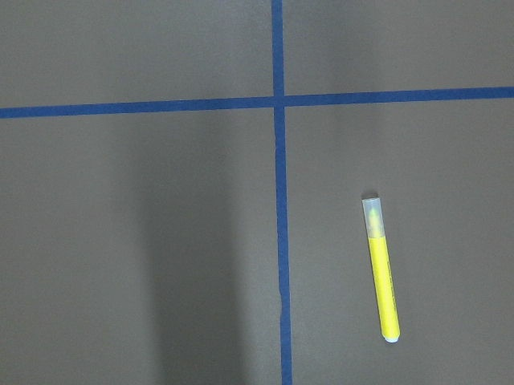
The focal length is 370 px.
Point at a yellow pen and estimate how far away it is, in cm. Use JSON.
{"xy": [386, 302], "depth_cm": 34.2}
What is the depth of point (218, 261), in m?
0.360
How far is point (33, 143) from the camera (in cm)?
36.6
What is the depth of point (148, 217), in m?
0.362
